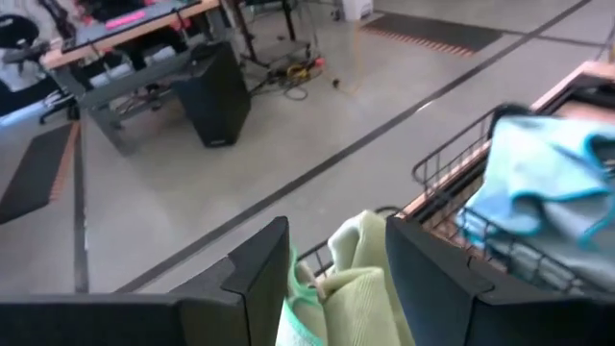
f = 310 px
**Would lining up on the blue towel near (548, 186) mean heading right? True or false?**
true

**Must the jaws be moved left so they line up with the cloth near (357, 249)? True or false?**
false

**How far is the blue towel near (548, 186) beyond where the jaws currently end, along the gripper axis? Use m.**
Around 0.216m to go.

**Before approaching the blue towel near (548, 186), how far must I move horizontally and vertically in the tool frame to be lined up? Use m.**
The gripper should go 0.249m right and 0.070m down.

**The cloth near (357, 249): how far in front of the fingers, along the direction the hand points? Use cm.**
The cloth near (357, 249) is 16.8cm ahead.

